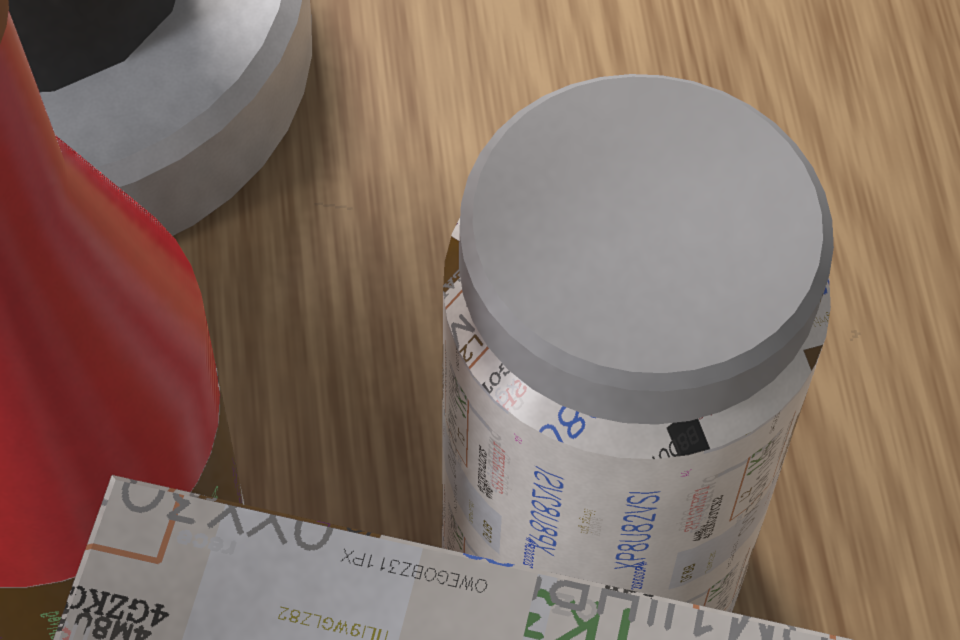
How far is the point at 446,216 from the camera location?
0.475 meters

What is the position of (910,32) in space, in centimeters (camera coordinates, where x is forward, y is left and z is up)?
(50.4, -10.7, 7.1)

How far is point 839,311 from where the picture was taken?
46.4 cm

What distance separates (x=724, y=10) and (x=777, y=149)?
19.1cm

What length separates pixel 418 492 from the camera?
17.31 inches

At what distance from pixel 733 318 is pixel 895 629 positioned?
0.474ft

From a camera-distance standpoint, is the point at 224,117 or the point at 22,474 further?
the point at 224,117

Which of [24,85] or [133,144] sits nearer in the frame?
[24,85]

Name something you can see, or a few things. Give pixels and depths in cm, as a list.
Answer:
- jar [630, 335]: 30.5 cm

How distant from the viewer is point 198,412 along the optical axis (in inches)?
11.91

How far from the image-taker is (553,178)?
1.046 ft

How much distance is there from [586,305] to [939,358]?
175mm

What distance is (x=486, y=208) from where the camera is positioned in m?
0.316

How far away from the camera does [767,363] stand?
0.308 metres

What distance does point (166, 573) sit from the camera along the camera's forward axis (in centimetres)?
22.4

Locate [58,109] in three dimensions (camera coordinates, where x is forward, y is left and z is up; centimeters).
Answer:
(44.5, 9.3, 4.6)

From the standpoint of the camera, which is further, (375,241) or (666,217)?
(375,241)

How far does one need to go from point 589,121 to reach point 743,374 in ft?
0.162
